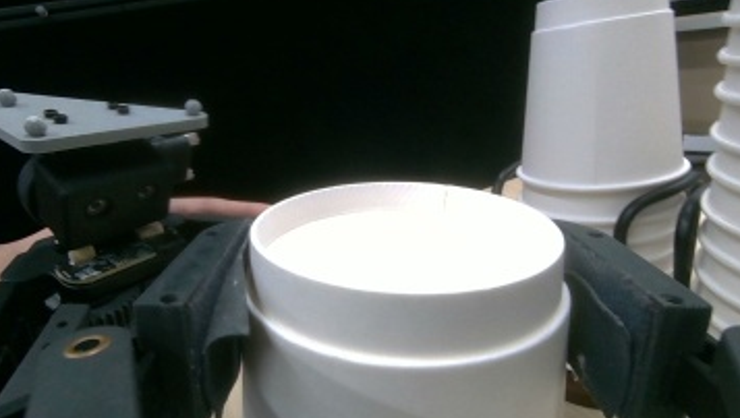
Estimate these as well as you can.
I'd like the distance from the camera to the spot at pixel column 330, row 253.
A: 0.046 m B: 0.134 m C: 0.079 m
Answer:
C: 0.079 m
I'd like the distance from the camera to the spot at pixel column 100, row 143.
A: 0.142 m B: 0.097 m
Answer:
A: 0.142 m
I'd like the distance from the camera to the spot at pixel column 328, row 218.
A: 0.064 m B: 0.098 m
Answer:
B: 0.098 m
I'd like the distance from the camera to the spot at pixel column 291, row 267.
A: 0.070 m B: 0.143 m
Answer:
A: 0.070 m
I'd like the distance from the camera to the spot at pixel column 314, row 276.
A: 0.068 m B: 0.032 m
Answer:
A: 0.068 m
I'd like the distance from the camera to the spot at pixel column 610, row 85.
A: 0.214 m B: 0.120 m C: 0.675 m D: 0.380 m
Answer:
A: 0.214 m
